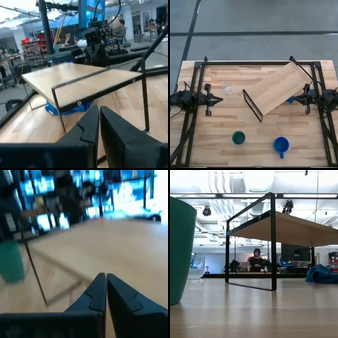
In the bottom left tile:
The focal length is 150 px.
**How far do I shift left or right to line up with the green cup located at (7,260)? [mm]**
239 mm left

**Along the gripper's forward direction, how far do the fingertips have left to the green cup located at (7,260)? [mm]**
around 264 mm

